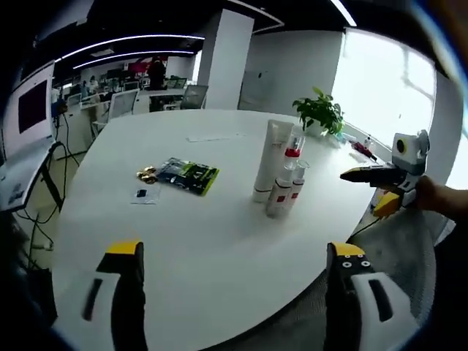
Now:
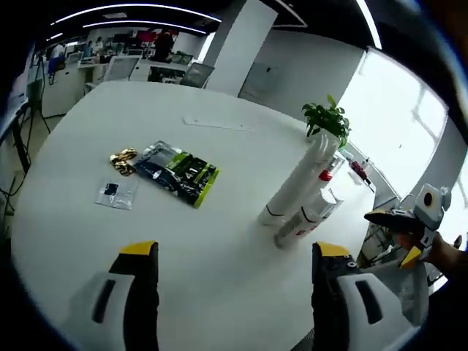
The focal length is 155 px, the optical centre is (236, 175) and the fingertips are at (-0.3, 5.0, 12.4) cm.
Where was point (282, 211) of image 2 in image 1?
[265, 187]
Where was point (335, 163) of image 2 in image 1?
[298, 141]
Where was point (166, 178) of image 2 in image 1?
[180, 180]
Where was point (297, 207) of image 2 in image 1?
[273, 180]
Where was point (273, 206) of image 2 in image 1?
[257, 185]
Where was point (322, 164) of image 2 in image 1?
[282, 144]
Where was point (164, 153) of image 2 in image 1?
[176, 165]
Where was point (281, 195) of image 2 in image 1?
[261, 175]
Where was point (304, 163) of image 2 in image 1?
[267, 146]
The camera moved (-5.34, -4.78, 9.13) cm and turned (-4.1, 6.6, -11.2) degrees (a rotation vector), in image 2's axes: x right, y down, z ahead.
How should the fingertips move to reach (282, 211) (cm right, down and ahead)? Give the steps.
Same point in image 1: (265, 187)
Lens distortion: small
Without the rotation = (265, 187) rotated by (4.1, -6.6, 11.2) degrees = (245, 179)
Shift in x = 245 - 282 = -37 px
Pixels from centre = 245 - 236 = 9 px
Depth = (focal length * move right - pixels from centre * move ahead) / shift = (155 * (-5.34) - 9 * 9.13) / (-37) = (-827.7 - 82.17) / (-37) = -909.87 / (-37) = 24.6 cm
Right of the camera ~ 7.7 cm
Down from the camera ~ 6.1 cm
From the fingertips = (right, down, depth) - fingertips = (7.7, 6.1, 24.6) - (-0.3, 5.0, 12.4) = (8.0, 1.1, 12.2) cm
Would closing now pinch that exact spot? no
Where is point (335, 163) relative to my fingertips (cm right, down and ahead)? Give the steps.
Same point in image 1: (298, 141)
Lens distortion: too large to triangulate
Depth ~ 21.6 cm
Right of the camera ~ 16.2 cm
Down from the camera ~ -2.0 cm
From the fingertips = (right, down, depth) - fingertips = (16.2, -2.0, 21.6) - (-0.3, 5.0, 12.4) = (16.5, -7.0, 9.2) cm
Would closing now pinch that exact spot? no
